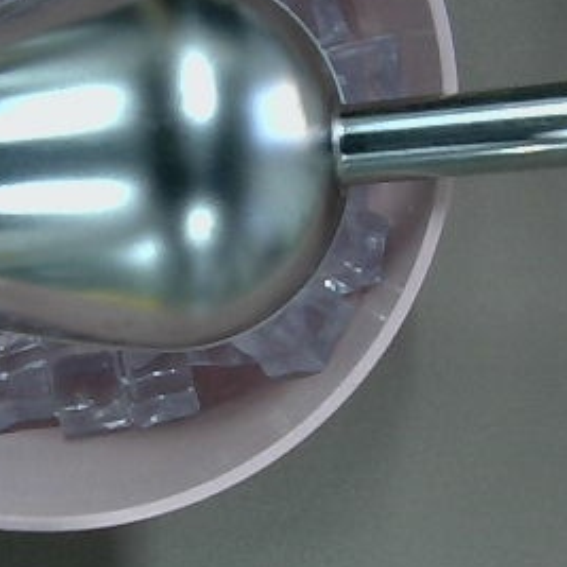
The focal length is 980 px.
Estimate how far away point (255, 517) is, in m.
0.34
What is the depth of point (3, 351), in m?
0.28
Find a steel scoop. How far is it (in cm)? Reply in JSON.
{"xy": [113, 160], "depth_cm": 22.3}
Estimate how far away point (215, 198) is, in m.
0.22
